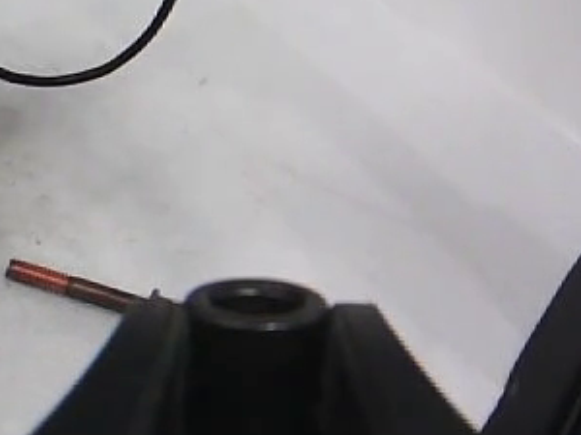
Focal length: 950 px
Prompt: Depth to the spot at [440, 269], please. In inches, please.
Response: 22.4

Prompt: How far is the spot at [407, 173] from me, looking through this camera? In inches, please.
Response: 24.7

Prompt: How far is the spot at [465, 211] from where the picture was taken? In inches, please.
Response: 24.8

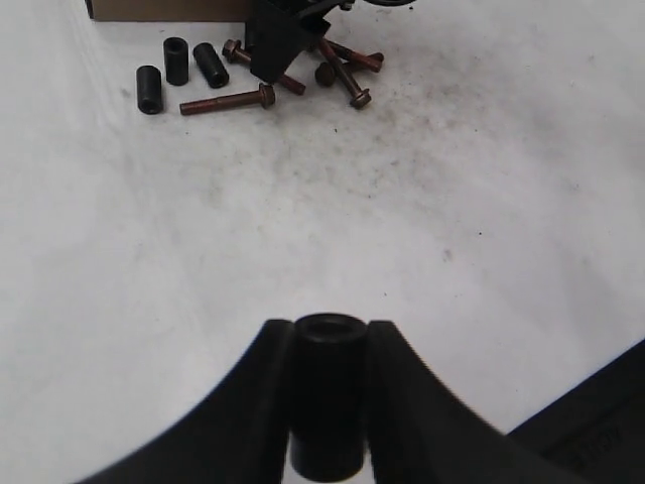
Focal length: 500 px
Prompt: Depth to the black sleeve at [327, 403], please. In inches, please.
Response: 4.2

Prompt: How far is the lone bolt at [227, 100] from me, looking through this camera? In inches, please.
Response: 15.0

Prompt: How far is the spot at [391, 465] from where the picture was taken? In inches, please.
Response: 3.3

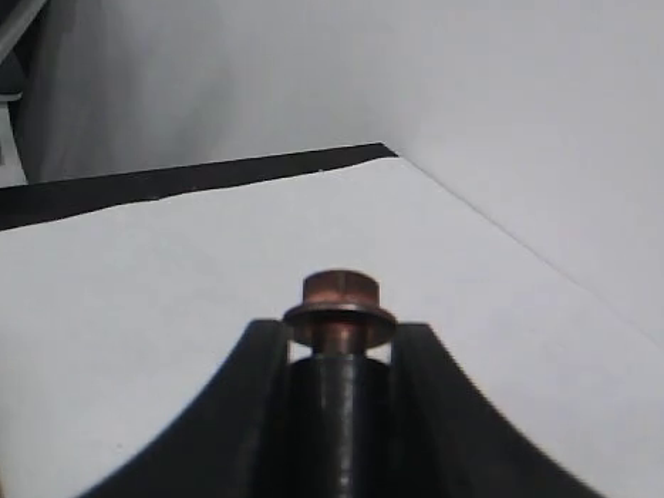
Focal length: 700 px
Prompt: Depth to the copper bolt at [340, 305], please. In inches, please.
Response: 4.4

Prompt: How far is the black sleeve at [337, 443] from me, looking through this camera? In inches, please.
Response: 4.2

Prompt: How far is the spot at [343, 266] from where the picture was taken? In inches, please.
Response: 23.4

